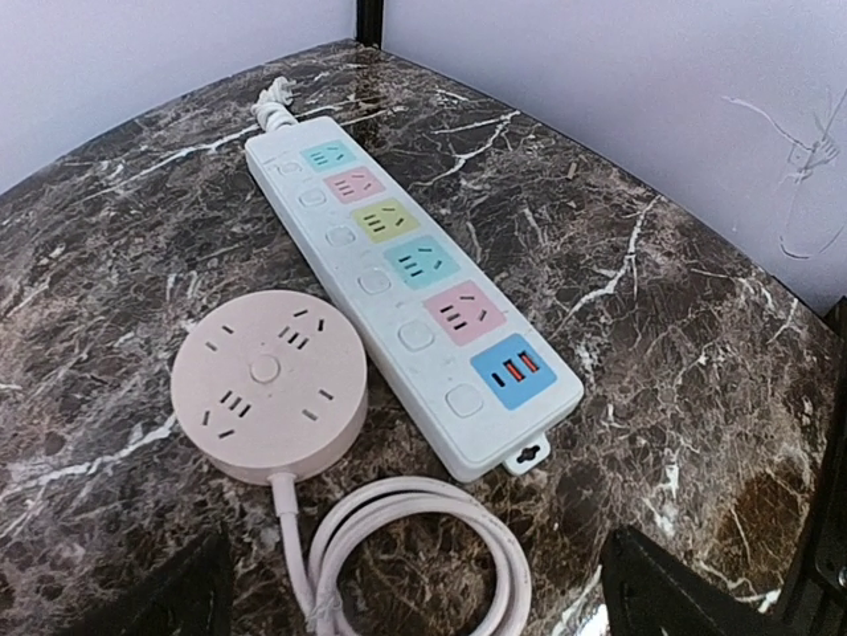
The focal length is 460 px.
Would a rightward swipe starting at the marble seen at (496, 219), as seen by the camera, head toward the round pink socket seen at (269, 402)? No.
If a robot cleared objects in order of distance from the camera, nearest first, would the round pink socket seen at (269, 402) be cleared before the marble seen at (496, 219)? Yes.
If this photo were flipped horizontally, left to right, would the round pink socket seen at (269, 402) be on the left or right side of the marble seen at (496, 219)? Right.
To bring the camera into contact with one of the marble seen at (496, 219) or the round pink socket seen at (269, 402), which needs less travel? The round pink socket.
